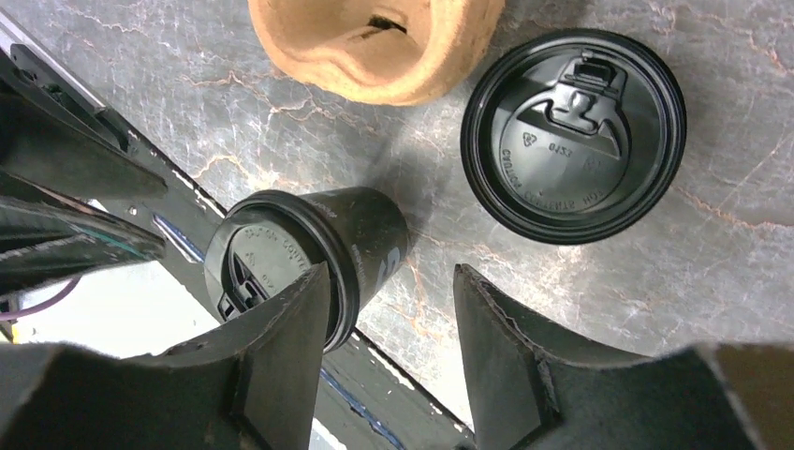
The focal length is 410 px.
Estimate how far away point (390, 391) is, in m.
0.32
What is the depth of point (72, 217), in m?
0.17
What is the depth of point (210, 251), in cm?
20.7
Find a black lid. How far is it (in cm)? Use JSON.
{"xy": [571, 138], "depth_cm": 18.3}
